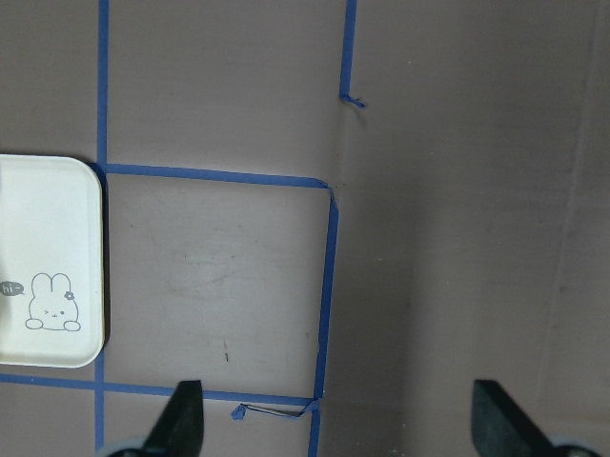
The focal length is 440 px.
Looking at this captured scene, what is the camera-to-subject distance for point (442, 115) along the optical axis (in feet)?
1.442

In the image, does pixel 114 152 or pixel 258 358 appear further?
pixel 258 358

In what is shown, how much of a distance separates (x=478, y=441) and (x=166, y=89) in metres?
0.414

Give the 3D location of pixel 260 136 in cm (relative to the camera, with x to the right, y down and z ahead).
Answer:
(-4.7, -9.5, 44.5)

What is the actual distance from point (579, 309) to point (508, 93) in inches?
9.40

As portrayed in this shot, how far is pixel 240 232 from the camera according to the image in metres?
0.460

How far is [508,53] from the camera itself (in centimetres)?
43.0

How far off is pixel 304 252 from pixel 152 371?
21.4 cm

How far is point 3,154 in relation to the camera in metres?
0.450

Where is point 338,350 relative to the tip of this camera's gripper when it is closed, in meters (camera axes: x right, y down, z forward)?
(0.021, 0.073, 0.316)

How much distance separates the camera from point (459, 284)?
46.4 cm

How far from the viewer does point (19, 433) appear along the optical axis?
0.497 meters

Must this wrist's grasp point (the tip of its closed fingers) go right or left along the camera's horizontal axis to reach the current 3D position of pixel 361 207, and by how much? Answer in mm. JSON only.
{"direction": "right", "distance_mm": 43}

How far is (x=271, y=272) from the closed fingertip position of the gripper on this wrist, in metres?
0.310

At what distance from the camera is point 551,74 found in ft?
1.418

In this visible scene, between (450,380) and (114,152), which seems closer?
(114,152)

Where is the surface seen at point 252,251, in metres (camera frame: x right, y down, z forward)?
(-0.058, 0.022, 0.463)

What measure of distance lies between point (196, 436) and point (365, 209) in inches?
13.45

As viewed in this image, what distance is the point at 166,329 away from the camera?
0.476 metres

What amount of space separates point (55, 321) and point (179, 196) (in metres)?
0.193

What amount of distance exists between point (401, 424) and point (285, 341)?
0.159 metres

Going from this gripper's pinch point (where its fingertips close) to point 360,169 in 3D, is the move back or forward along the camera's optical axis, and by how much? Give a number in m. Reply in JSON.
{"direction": "forward", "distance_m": 0.288}

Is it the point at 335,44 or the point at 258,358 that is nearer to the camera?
the point at 335,44

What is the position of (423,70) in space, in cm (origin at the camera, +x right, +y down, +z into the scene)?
(11.4, -15.7, 43.4)

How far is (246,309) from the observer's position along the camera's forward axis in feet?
1.548
